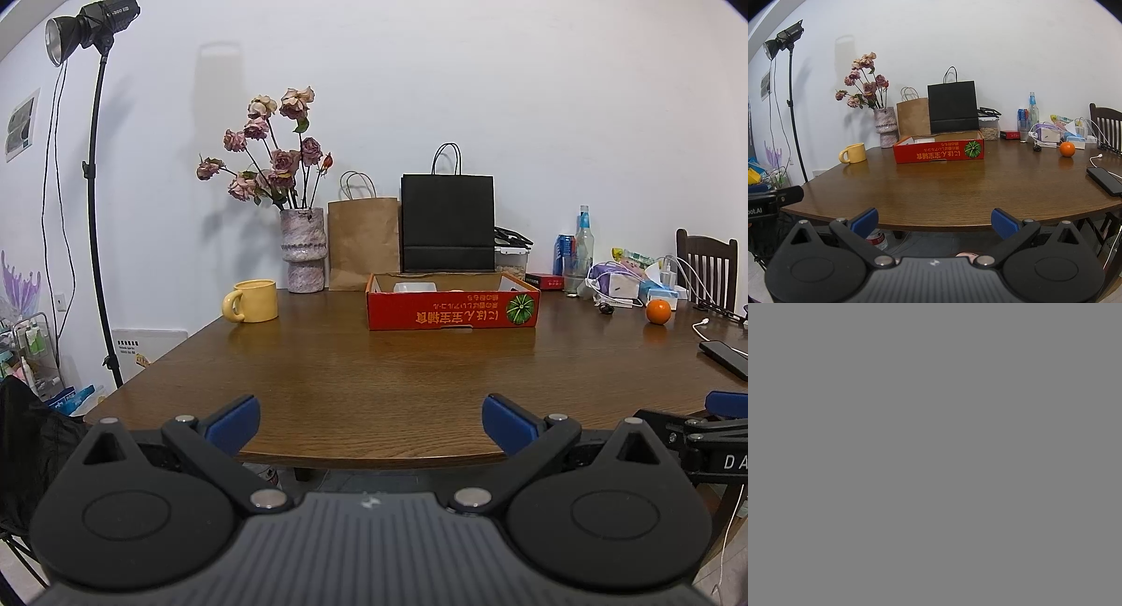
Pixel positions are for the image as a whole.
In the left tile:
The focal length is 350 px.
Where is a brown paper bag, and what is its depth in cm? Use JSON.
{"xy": [362, 242], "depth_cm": 97.4}
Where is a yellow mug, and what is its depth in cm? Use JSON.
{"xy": [252, 300], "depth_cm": 69.1}
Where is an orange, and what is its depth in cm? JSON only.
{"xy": [658, 312], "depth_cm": 58.0}
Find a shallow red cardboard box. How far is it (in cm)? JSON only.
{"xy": [452, 312], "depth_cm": 61.6}
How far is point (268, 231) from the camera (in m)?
1.048
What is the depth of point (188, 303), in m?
1.129
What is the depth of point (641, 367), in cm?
41.4
